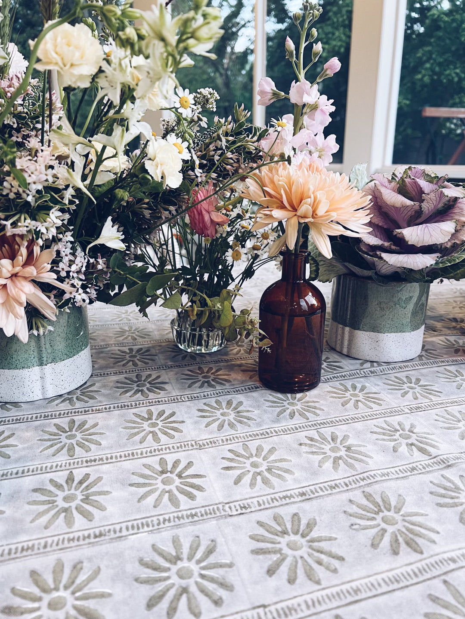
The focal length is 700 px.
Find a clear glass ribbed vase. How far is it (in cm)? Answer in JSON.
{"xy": [195, 335], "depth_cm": 80.1}
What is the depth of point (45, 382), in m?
0.696
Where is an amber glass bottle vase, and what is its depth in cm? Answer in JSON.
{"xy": [292, 329], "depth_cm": 70.5}
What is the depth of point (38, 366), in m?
0.687
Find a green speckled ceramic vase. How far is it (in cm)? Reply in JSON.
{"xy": [377, 318], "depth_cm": 78.2}
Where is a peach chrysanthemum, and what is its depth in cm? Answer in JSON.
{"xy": [307, 202], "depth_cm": 64.0}
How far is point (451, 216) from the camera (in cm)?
74.2
